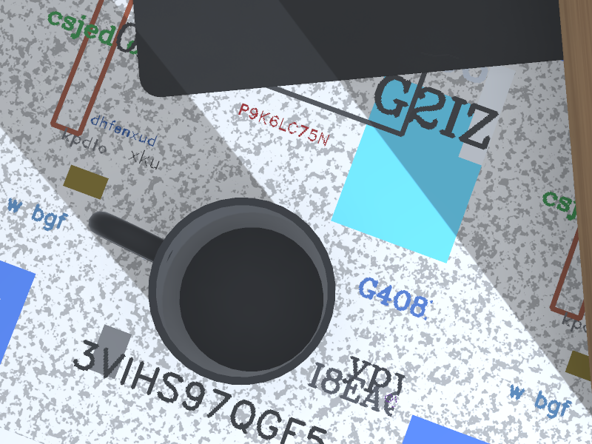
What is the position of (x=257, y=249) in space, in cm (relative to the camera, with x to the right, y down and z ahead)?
(-1.8, 1.3, 54.9)

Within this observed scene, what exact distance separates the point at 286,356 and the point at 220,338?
0.031 meters

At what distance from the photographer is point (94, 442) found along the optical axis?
54.5 centimetres

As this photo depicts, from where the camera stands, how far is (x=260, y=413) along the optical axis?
0.546 metres

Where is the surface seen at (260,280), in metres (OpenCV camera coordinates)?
(-0.016, 0.027, 0.548)

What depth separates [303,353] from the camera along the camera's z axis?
456mm

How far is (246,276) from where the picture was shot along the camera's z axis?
548 millimetres

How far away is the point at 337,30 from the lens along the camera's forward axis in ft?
1.846

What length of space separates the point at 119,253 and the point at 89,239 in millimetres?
15

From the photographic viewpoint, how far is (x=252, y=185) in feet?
1.825

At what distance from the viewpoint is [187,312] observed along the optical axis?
0.547 m

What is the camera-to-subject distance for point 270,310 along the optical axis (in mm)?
547

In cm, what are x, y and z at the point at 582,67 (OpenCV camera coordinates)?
(12.5, -6.7, 52.6)

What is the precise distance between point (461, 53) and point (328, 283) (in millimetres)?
158

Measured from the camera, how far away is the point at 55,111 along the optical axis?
0.560 meters

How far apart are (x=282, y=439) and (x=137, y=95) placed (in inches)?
6.75

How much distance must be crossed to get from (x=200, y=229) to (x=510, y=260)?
149 millimetres
